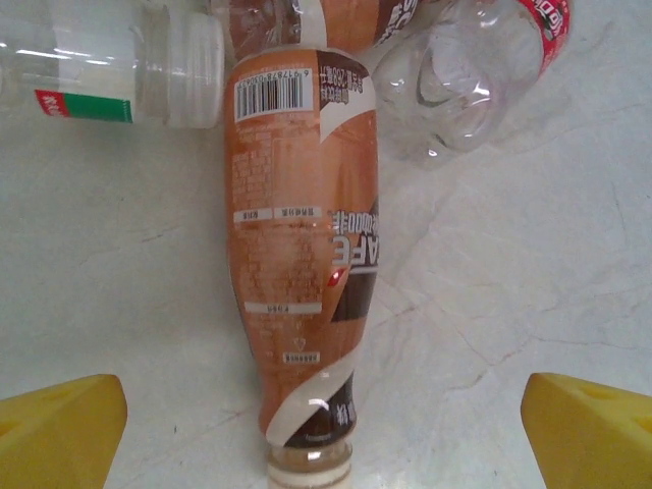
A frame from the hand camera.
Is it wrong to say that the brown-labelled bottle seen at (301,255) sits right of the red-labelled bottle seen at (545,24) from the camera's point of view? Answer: yes
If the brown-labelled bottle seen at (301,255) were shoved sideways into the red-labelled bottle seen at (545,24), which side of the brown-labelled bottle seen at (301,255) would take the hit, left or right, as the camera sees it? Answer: right
